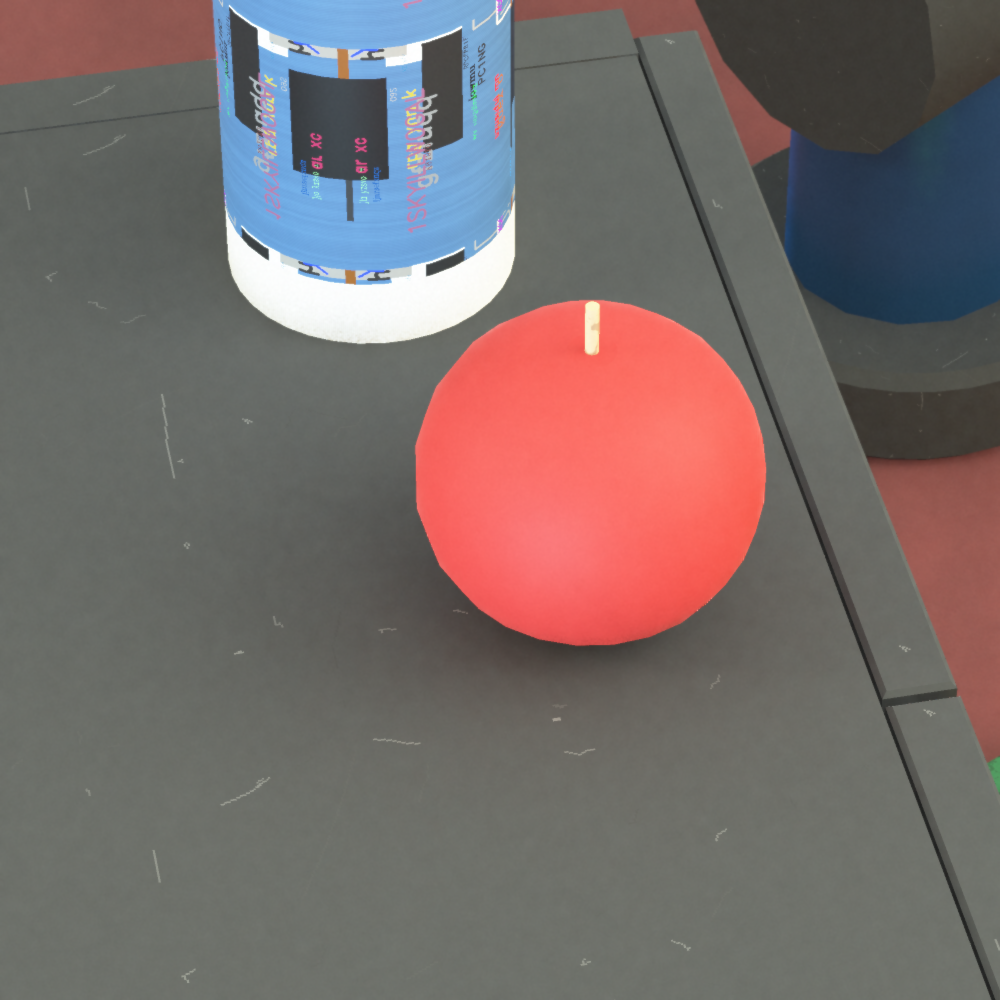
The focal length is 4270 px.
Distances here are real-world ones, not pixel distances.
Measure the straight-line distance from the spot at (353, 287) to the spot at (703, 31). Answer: around 2 ft
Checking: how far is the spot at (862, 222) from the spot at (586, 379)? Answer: around 2 ft
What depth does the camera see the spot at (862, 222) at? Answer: around 4 ft
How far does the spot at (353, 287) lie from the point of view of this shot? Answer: around 3 ft
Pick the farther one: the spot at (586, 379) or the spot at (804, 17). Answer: the spot at (804, 17)
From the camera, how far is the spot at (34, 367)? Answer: around 3 ft
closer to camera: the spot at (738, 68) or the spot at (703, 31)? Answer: the spot at (738, 68)
